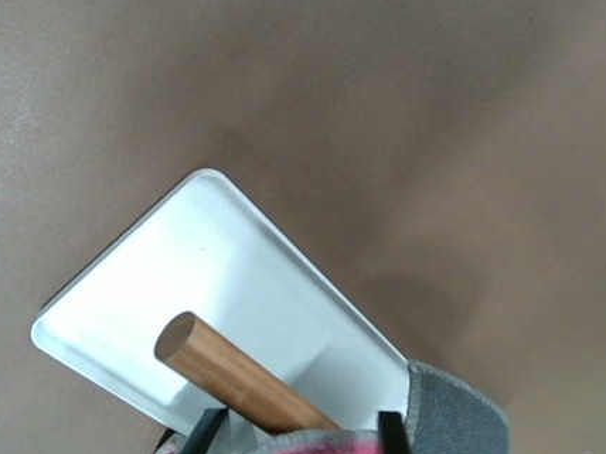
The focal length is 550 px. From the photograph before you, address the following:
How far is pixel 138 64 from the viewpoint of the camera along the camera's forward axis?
20.9 cm

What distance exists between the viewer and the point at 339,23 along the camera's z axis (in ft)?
0.730

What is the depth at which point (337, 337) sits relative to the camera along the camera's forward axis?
27.5 centimetres

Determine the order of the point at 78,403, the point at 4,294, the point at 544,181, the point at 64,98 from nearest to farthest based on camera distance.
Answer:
1. the point at 64,98
2. the point at 4,294
3. the point at 78,403
4. the point at 544,181

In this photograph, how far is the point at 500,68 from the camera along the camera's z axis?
0.817 ft

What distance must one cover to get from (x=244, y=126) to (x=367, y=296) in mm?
107

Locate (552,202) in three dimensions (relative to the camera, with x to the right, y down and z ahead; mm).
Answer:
(135, -13, 288)

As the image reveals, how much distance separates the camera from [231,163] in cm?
23.2

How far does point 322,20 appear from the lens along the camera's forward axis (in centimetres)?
22.0

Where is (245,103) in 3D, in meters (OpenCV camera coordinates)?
(-0.023, -0.049, 0.225)

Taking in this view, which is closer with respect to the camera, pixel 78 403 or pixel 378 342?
pixel 78 403

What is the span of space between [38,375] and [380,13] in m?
0.214

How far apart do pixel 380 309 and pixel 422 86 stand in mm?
113

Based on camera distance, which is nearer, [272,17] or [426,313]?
[272,17]

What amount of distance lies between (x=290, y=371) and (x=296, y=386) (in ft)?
0.035

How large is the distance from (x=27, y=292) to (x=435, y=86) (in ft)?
0.637

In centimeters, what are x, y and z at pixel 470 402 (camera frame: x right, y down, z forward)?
(6.7, 7.0, 21.3)

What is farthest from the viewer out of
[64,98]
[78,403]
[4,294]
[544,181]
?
[544,181]

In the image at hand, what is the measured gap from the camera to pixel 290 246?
244mm

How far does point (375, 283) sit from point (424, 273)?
0.027m

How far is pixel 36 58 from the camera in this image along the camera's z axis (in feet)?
0.655

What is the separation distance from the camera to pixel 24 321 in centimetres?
23.5

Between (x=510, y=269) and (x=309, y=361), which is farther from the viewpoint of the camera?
(x=510, y=269)
